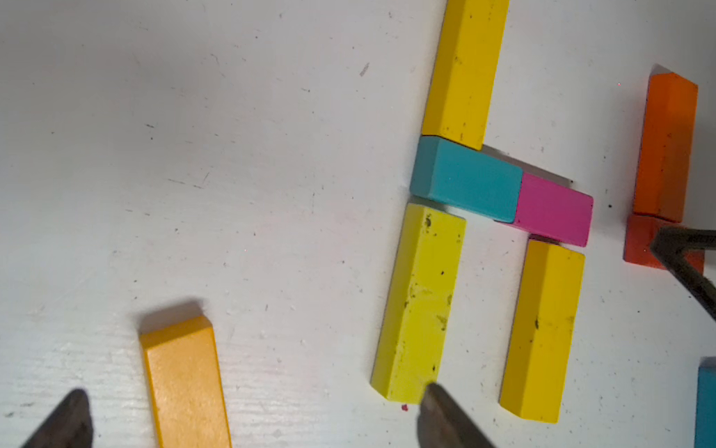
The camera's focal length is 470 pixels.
Let me know whether the amber block at (186,407) is farther from the camera than 45cm.
A) Yes B) No
Answer:
B
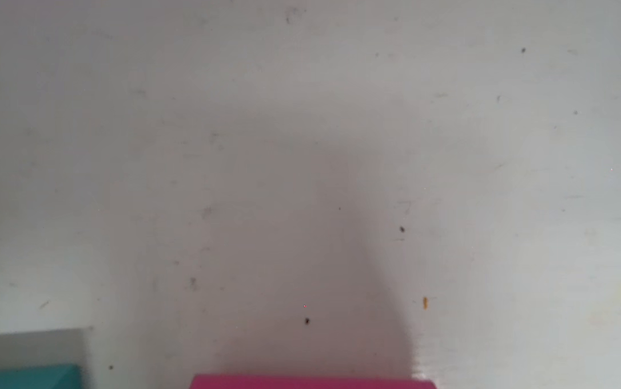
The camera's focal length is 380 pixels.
Let me know whether the spot at pixel (213,30) is farther from the camera than 4cm.
A) Yes B) No
Answer:
A
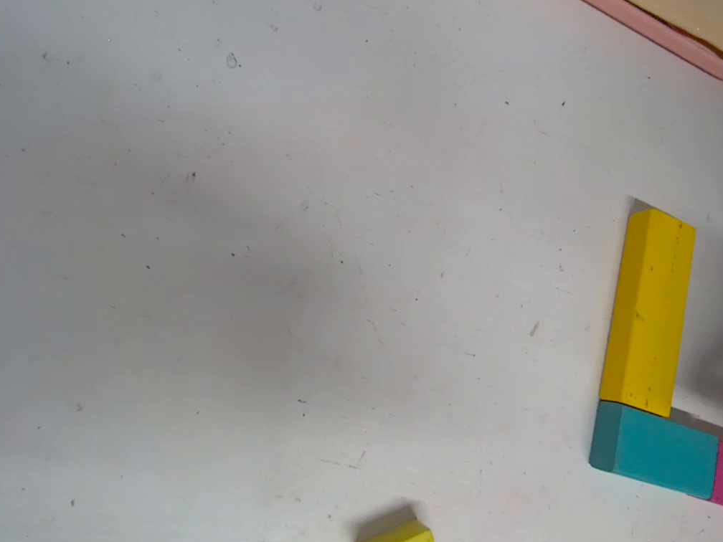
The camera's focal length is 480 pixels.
Let me know whether the spot at pixel (374,383) is farther from the camera than 31cm.
A) No B) Yes
Answer:
A
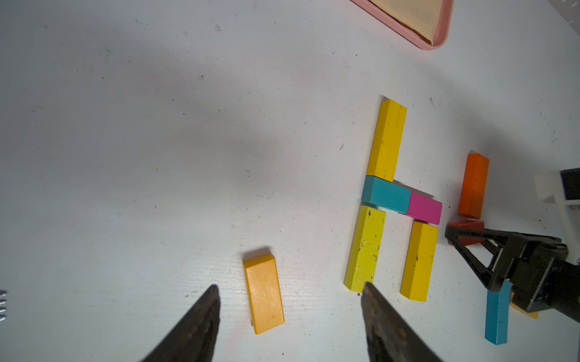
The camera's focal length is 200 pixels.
Let me know whether the short amber block at (264,293) is farther from the camera than 10cm.
A) Yes B) No
Answer:
A
